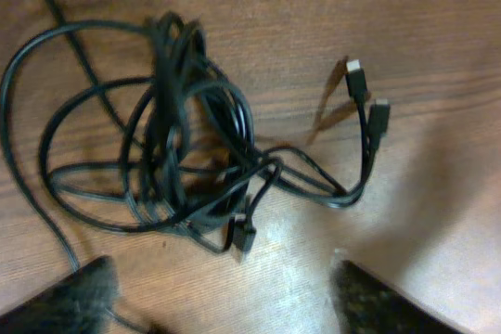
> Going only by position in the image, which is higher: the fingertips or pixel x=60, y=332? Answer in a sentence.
In the image, the fingertips appear higher than pixel x=60, y=332.
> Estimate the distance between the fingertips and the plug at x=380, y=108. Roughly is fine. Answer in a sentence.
The plug at x=380, y=108 is located 6 in from the end effector's fingertips.
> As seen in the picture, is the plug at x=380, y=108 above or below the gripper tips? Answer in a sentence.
In the picture, the plug at x=380, y=108 is above the gripper tips.
